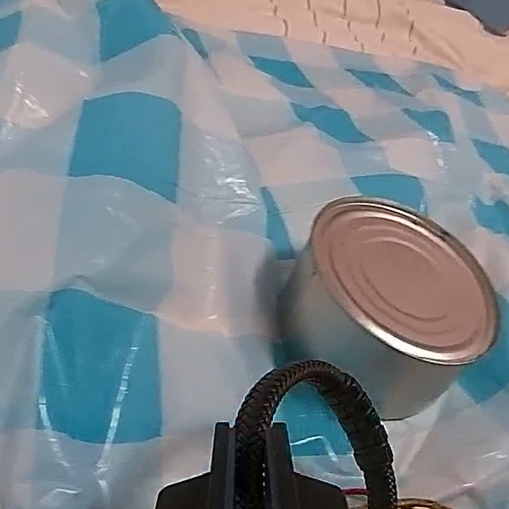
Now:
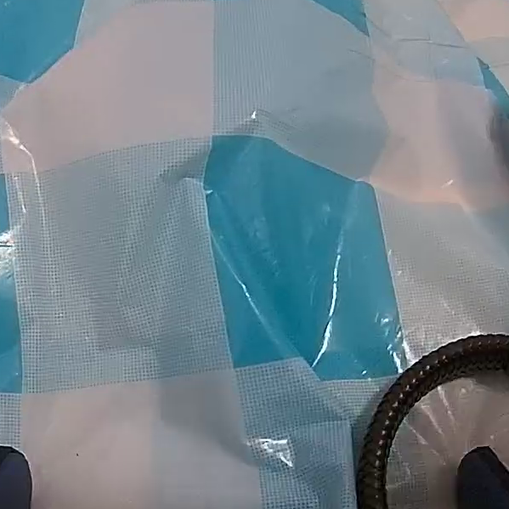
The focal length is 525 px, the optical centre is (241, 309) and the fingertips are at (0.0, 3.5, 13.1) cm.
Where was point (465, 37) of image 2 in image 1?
[267, 186]
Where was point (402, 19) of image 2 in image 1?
[212, 179]
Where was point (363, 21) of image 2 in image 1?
[174, 192]
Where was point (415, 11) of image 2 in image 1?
[225, 171]
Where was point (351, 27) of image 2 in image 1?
[162, 200]
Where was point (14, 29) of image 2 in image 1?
out of view
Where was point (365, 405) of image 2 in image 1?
[130, 460]
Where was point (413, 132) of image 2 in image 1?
[194, 279]
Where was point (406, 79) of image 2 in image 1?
[199, 235]
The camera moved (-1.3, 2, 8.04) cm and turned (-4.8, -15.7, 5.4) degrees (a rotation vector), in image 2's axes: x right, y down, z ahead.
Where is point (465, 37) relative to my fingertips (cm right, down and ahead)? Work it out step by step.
Match in image 1: (267, 186)
Lens distortion: too large to triangulate
Depth ≈ 20.9 cm
Right of the camera ≈ 10.6 cm
Down from the camera ≈ -12.9 cm
Offset = (right, down, depth) - fingertips = (10.6, -12.9, 20.9) - (0.0, 3.5, 13.1) = (10.6, -16.4, 7.8) cm
Between the fingers? no
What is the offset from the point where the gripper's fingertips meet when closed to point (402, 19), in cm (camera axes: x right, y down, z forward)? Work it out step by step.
Match in image 1: (212, 179)
Lens distortion: too large to triangulate
Depth ≈ 16.2 cm
Right of the camera ≈ 5.8 cm
Down from the camera ≈ -10.5 cm
Offset = (right, down, depth) - fingertips = (5.8, -10.5, 16.2) - (0.0, 3.5, 13.1) = (5.8, -14.0, 3.1) cm
Between the fingers? no
